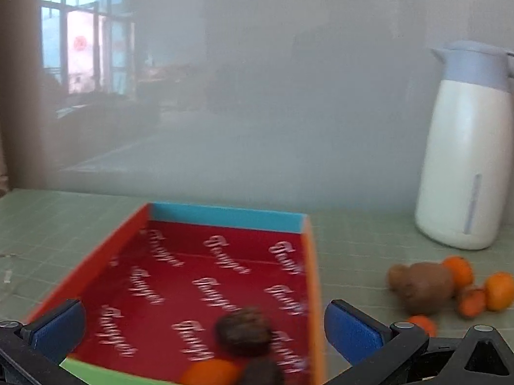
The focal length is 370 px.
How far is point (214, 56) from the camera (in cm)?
52.8
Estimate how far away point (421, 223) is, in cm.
44.0
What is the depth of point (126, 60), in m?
0.565
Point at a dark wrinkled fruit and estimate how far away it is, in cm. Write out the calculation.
Position in the image: (243, 332)
Edge pixels: (215, 332), (272, 332)
Apparent size = 272 - 215 = 57 px
Physical size: about 4.0 cm
Distance from the camera = focal length * physical size / apparent size = 370 * 4.0 / 57 = 26.0 cm
